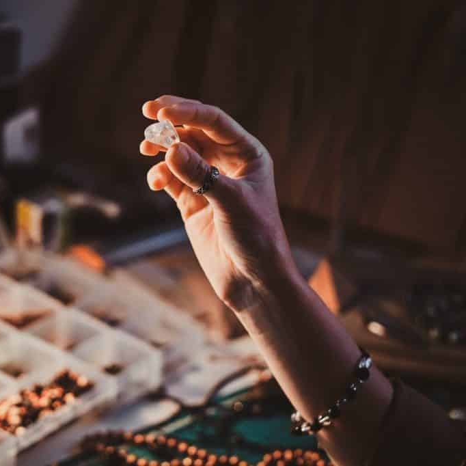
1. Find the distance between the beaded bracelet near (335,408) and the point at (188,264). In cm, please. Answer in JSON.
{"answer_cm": 36.1}
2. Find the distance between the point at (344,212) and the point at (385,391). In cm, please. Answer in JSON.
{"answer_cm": 37.0}
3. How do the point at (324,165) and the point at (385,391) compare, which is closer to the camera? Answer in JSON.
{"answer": "point at (385,391)"}
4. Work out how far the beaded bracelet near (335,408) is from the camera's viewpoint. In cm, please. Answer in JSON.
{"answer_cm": 78.8}
